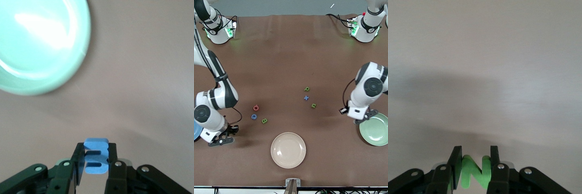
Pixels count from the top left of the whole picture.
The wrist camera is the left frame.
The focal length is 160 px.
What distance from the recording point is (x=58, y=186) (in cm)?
8.7

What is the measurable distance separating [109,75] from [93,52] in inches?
1.72

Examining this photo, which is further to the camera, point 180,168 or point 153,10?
point 180,168

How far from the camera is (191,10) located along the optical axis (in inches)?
8.91

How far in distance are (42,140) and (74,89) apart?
109 millimetres

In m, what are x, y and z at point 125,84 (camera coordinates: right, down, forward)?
(0.047, -0.020, 0.253)

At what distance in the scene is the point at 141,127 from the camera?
0.859ft

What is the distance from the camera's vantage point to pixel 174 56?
9.40 inches

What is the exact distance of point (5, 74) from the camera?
257 millimetres

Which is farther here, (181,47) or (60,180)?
(181,47)

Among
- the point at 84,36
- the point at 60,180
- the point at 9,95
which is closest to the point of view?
the point at 60,180

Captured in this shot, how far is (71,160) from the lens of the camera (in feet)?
0.402

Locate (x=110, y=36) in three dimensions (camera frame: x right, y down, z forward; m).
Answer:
(0.021, -0.095, 0.244)

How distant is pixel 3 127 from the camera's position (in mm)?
287

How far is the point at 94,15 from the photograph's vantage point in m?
0.241

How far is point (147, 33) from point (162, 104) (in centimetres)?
11.4

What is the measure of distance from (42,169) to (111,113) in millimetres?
166

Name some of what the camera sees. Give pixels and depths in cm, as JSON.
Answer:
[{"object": "blue m-like letter", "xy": [95, 161], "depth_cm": 15.1}]
